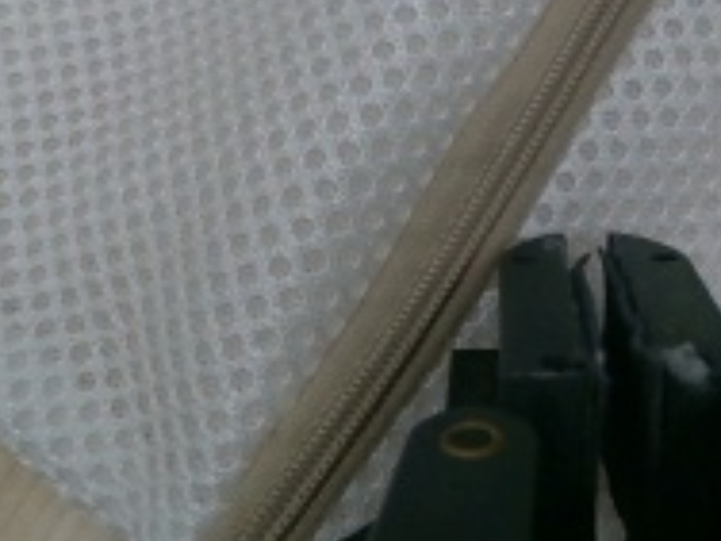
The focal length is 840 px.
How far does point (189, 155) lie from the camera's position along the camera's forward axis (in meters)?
0.11

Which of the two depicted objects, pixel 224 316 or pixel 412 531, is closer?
pixel 412 531

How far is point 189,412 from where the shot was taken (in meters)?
0.10

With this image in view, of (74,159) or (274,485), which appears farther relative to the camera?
(74,159)

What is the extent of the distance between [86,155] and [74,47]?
0.02 m

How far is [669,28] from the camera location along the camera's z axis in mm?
96

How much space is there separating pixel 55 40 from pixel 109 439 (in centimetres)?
6.1

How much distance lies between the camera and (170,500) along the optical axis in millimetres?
98

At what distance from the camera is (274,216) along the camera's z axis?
10.0 centimetres

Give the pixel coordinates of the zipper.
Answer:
(554,113)

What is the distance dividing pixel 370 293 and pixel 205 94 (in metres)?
0.03

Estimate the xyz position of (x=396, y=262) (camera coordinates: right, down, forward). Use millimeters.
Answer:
(5, -1, 99)

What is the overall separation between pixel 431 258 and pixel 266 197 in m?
0.02

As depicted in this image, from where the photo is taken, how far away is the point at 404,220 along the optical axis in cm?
9.9

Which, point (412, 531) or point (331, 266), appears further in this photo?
point (331, 266)

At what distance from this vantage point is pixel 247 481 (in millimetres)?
97

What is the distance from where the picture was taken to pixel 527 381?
0.231ft

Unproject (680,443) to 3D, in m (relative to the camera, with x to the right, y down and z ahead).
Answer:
(0.027, 0.015, 0.067)
